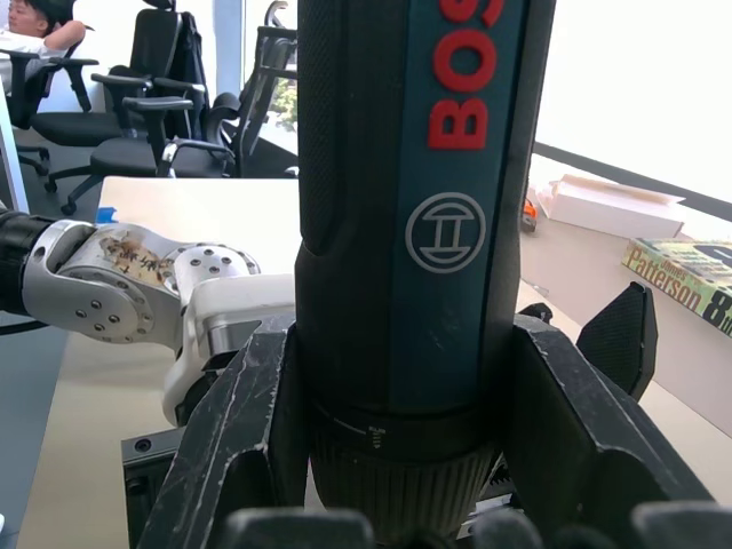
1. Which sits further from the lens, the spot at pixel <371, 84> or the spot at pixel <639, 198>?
Looks like the spot at pixel <639, 198>.
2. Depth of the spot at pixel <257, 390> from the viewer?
The camera is 0.064m from the spot at pixel <257, 390>.
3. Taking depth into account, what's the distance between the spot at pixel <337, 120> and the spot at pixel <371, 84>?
I'd say 0.006m.
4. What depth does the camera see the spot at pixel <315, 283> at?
Roughly 0.070m from the viewpoint.
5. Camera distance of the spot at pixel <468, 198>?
Around 0.062m.
